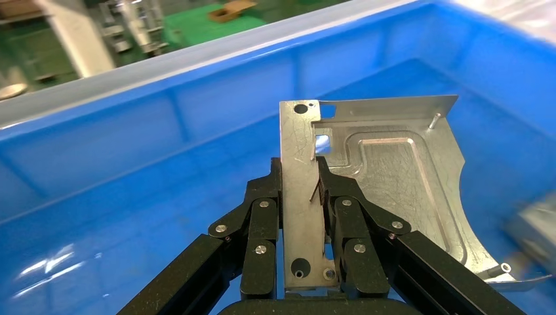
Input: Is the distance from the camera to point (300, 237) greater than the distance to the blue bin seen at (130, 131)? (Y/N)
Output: N
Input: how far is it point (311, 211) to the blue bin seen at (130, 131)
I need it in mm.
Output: 203 millimetres
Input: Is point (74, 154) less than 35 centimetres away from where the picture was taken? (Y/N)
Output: Y
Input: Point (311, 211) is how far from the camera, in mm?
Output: 148 millimetres
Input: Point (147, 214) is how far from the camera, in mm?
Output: 263 millimetres
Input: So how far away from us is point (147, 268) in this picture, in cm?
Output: 22.9 centimetres
